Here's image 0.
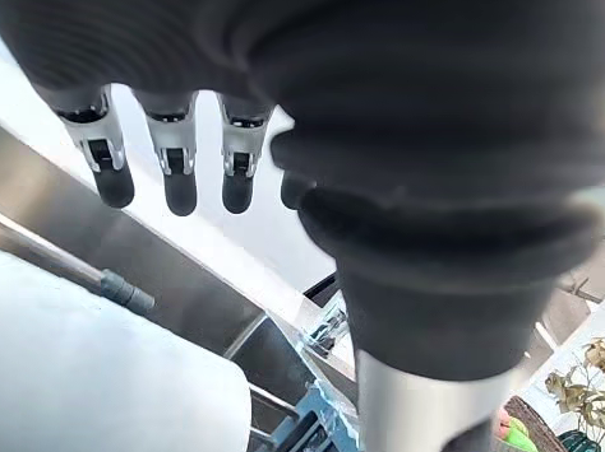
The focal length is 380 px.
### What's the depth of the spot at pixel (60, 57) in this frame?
0.079 metres.

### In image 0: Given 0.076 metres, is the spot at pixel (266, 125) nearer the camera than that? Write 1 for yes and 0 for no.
0

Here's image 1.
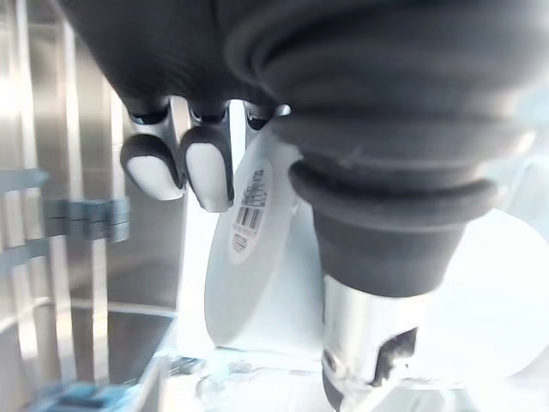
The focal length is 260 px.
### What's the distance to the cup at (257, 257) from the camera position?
0.095 metres.

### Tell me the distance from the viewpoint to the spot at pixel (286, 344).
0.092 metres.

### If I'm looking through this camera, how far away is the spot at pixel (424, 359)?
0.110 metres.

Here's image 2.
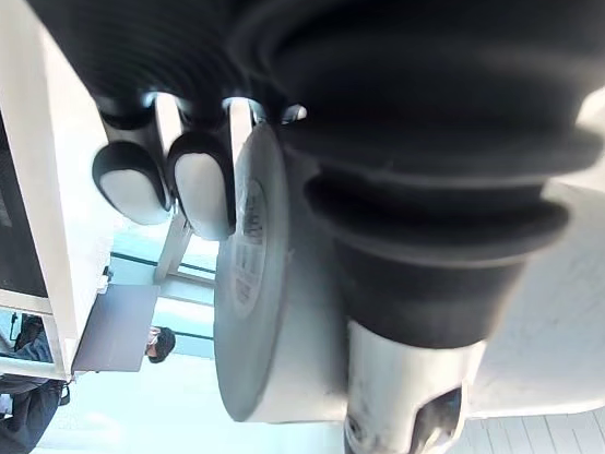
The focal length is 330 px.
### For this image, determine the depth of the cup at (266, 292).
0.090 metres.

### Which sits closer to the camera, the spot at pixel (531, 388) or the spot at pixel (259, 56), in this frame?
The spot at pixel (259, 56).

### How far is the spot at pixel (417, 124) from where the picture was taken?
0.050 metres.

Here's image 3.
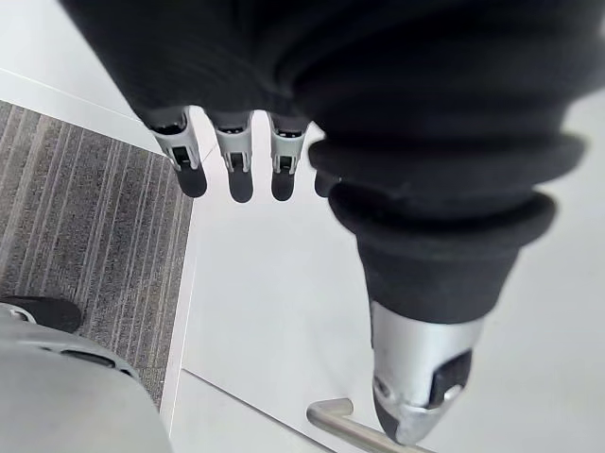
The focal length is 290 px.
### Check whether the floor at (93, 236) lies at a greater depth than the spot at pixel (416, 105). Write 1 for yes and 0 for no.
1

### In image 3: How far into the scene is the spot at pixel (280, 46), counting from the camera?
0.048 metres.

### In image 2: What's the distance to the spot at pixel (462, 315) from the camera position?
0.063 metres.

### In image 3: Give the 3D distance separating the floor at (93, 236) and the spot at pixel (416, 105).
0.613 metres.

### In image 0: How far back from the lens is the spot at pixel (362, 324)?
0.072 metres.

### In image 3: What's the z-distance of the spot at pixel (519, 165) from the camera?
0.045 metres.

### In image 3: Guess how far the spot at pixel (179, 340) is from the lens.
0.531 metres.

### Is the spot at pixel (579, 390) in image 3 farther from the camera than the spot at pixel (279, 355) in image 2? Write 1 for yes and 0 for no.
1

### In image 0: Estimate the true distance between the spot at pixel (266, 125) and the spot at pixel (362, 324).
0.102 metres.

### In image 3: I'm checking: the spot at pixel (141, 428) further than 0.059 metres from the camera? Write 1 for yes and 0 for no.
1

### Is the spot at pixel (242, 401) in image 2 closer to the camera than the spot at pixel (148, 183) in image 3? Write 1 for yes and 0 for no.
1

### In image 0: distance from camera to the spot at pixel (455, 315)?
0.063 metres.

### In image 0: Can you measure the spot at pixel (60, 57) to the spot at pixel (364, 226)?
0.071 metres.

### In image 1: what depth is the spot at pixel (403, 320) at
0.073 metres.

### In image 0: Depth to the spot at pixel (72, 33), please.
0.074 metres.

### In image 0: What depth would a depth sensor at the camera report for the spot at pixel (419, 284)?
0.061 metres.

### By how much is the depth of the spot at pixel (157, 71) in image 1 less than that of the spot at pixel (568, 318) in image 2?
0.028 metres.

